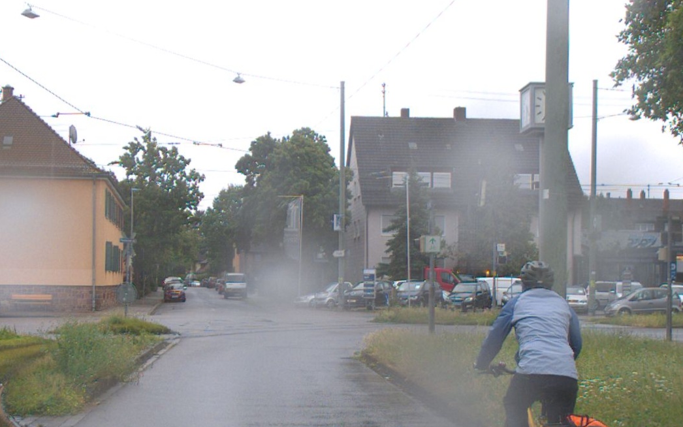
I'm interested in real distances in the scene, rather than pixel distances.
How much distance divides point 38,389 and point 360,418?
4.29 metres

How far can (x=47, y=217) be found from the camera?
53487 millimetres

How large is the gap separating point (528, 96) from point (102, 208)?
37.9 metres

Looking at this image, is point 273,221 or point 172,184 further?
point 172,184

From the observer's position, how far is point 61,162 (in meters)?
54.5

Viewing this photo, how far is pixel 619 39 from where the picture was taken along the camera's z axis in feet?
81.0

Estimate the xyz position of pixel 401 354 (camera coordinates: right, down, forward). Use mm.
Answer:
(1109, 2481, 19525)

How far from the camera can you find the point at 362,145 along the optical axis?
8044 cm

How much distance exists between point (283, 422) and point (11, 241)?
44.4m

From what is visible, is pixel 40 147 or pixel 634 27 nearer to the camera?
pixel 634 27

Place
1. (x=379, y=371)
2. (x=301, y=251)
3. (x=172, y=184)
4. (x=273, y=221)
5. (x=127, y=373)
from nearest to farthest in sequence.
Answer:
1. (x=127, y=373)
2. (x=379, y=371)
3. (x=301, y=251)
4. (x=273, y=221)
5. (x=172, y=184)

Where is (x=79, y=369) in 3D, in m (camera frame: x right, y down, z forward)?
(-3.43, 1.95, 13.61)

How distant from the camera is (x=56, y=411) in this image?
12.0 m

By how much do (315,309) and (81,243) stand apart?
1389 cm

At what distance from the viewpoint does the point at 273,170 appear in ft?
255

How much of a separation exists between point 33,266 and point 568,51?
43830mm

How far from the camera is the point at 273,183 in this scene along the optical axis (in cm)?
7318

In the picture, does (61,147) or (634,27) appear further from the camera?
(61,147)

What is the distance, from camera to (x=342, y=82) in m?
57.9

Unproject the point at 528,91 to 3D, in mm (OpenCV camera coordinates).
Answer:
(3377, -2093, 19510)

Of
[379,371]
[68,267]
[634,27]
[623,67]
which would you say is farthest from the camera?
[68,267]

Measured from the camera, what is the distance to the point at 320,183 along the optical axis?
7227 cm

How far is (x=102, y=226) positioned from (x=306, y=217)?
20.1 meters
